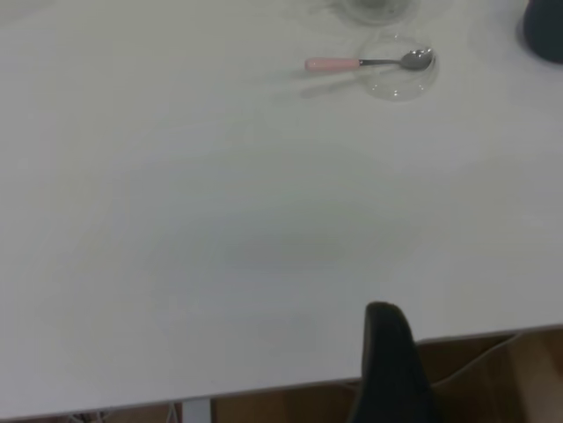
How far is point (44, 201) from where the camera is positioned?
532 millimetres

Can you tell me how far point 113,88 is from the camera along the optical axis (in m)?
0.584

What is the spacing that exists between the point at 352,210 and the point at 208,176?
0.146 m

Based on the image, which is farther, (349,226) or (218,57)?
(218,57)

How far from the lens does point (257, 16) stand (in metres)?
0.619

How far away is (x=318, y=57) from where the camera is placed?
23.29 inches

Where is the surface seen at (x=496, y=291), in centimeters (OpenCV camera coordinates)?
(18.5, 6.5, 48.0)

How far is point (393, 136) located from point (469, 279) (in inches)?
6.33

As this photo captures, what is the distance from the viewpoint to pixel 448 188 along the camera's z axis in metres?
0.522

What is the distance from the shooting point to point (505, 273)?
1.596ft

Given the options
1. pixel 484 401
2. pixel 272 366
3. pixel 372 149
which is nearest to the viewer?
pixel 272 366

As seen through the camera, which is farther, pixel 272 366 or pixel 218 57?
pixel 218 57

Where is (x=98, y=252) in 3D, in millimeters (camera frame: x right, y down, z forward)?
(-177, 32, 509)

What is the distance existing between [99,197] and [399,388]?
0.488 metres

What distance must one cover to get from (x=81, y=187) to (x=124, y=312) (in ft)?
0.456

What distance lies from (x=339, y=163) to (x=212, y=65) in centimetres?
18.3

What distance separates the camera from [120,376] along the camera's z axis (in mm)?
462

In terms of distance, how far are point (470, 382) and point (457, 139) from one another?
0.802 metres

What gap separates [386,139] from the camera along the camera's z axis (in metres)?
0.545

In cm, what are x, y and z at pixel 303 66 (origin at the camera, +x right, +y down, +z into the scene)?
(1.7, -16.5, 58.7)

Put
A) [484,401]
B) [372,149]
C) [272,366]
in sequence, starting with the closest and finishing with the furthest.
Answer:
1. [272,366]
2. [372,149]
3. [484,401]

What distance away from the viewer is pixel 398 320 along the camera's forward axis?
0.364 ft

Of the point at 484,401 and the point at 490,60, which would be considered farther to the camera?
the point at 484,401
